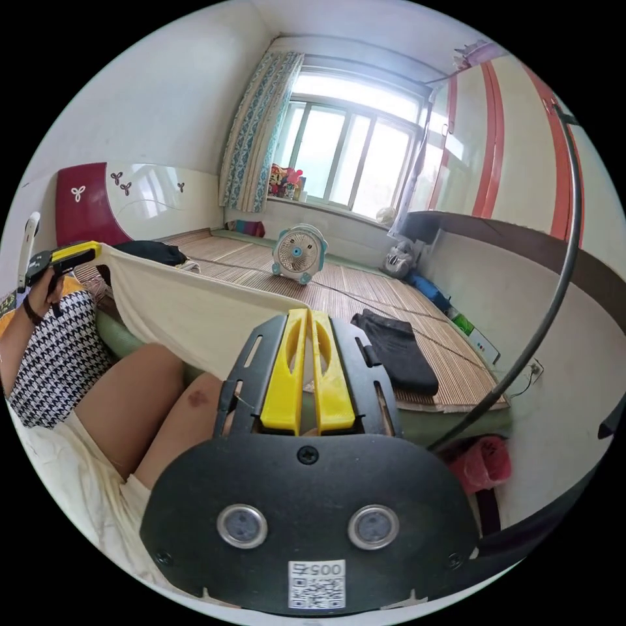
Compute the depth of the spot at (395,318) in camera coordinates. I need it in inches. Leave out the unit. 35.5
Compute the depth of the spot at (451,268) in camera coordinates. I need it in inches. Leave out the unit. 53.4
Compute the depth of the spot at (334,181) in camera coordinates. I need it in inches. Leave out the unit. 70.3
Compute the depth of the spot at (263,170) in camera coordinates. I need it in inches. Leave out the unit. 58.0
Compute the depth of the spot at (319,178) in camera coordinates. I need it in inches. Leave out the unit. 69.8
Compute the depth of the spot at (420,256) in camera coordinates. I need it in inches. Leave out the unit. 69.7
